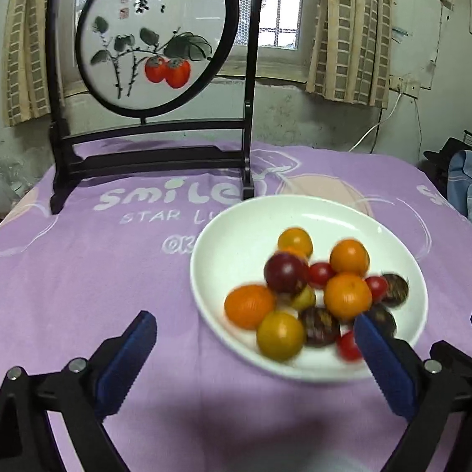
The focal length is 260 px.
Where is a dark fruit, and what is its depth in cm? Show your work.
Pixel: (285, 272)
Edge pixels: (263, 270), (308, 276)
Size in pixels = √((308 − 263)² + (276 − 270)²) = 45 px
Physical size ≈ 3.8 cm
Depth = focal length × physical size ÷ size in pixels = 260 × 3.8 ÷ 45 = 22.0 cm
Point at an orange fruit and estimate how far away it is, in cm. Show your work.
Pixel: (248, 304)
Edge pixels: (232, 322), (265, 286)
Size in pixels = √((265 − 232)² + (322 − 286)²) = 49 px
Physical size ≈ 4.0 cm
Depth = focal length × physical size ÷ size in pixels = 260 × 4.0 ÷ 49 = 21.2 cm
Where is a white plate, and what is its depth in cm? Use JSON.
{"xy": [232, 252], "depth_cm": 28.8}
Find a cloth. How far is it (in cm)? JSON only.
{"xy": [218, 438], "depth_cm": 14.7}
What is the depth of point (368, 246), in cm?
31.0
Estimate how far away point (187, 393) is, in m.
0.171
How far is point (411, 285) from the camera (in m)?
0.247
